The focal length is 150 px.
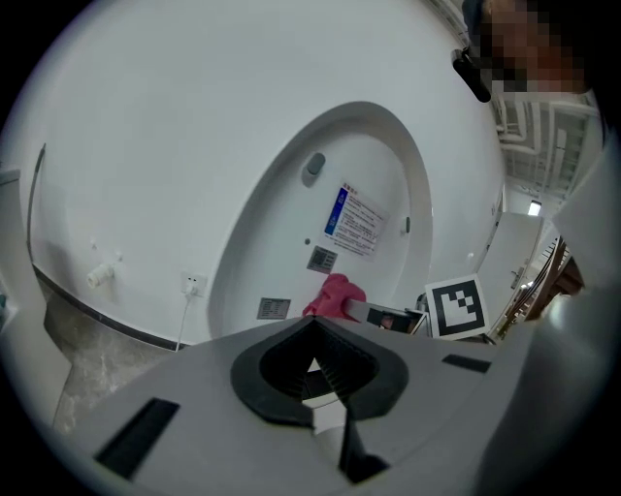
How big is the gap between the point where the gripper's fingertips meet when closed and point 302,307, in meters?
0.139

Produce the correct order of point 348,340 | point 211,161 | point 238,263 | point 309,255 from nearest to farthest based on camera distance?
point 348,340 → point 238,263 → point 309,255 → point 211,161

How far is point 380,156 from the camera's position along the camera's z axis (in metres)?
0.248

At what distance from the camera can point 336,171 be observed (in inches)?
8.33

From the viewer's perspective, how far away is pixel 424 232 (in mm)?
299

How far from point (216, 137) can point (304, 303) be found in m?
0.411

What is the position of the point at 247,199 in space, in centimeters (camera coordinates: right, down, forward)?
(-4.9, -3.8, 10.7)

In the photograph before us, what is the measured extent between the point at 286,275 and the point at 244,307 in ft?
0.256

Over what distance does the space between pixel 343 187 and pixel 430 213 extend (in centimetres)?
23.7

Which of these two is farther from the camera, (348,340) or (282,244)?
(282,244)

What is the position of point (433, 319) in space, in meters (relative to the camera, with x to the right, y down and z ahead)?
(0.126, 0.074, 0.115)

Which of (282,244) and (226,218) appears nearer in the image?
(282,244)

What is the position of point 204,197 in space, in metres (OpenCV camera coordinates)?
(-0.260, -0.124, 0.303)

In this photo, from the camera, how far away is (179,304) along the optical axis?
0.373 m

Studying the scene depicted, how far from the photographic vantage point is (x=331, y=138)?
0.634ft

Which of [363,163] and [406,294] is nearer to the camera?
[363,163]

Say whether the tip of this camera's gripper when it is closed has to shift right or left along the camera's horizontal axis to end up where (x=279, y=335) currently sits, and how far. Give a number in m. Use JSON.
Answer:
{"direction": "left", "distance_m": 0.025}

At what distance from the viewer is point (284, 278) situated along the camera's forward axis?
0.212m

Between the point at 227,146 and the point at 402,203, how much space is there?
0.430 m

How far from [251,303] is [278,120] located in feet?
1.316

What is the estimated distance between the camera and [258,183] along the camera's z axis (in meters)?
0.112

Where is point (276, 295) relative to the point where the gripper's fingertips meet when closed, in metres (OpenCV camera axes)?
(-0.060, 0.020, 0.101)

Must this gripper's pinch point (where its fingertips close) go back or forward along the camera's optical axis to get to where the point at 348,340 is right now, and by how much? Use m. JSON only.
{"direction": "back", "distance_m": 0.041}

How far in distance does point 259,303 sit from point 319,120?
0.842 ft

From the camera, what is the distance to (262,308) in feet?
0.672

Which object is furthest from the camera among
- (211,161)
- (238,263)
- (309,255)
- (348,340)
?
(211,161)

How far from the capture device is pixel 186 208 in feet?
0.972
